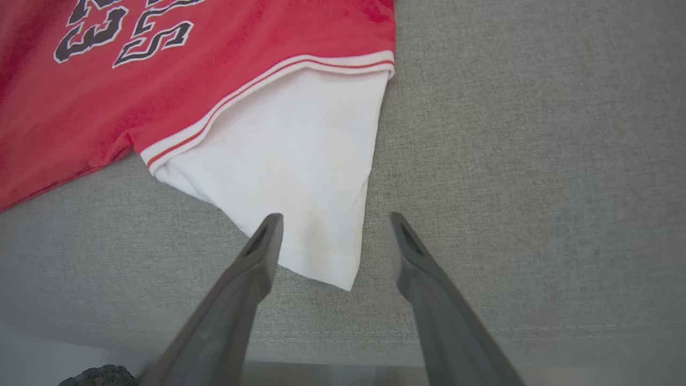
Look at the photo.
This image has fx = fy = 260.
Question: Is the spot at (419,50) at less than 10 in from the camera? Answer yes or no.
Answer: Yes

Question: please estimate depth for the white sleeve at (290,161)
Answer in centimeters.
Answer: 14.6 cm

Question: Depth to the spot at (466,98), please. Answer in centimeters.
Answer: 13.4 cm

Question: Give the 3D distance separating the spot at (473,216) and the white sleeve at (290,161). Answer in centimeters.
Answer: 10.0 cm

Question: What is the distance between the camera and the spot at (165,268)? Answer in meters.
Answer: 0.161 m

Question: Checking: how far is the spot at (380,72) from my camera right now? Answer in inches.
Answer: 5.4 in

